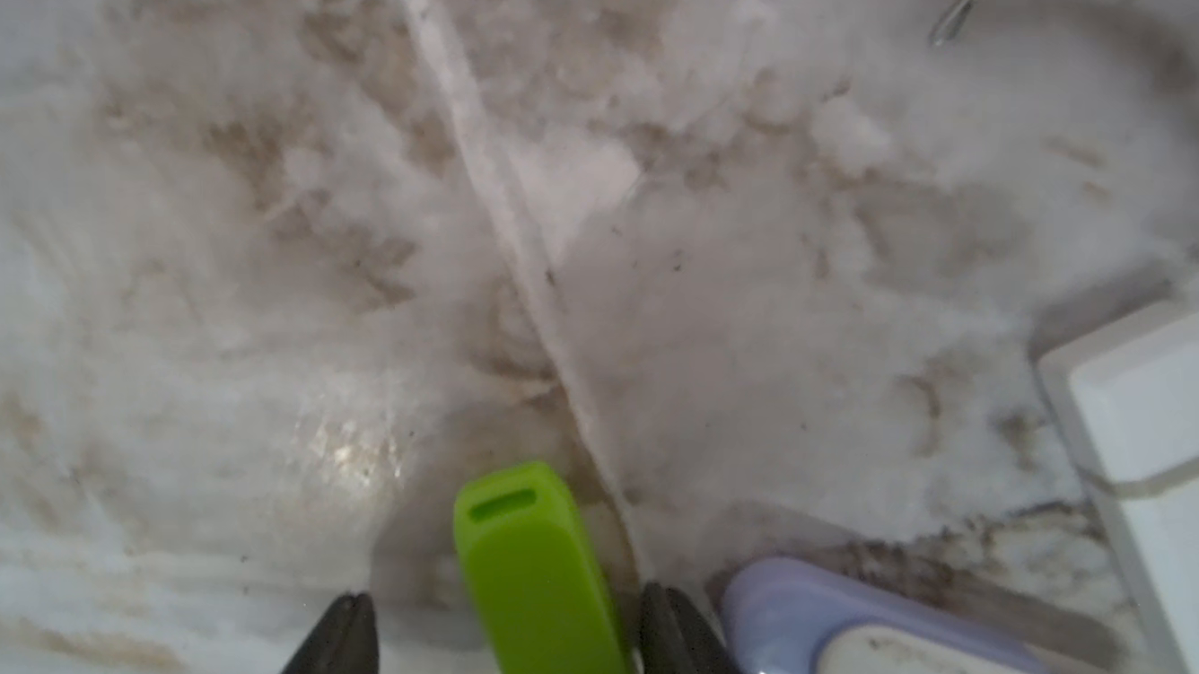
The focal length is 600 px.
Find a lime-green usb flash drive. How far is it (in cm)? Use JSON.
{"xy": [533, 589], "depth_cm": 8.5}
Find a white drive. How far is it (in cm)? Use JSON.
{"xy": [1188, 494], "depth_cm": 7.6}
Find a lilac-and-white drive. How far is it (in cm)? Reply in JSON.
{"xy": [919, 660], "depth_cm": 8.1}
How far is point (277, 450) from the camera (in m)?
0.096
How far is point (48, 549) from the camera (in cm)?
10.4
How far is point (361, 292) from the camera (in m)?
0.091
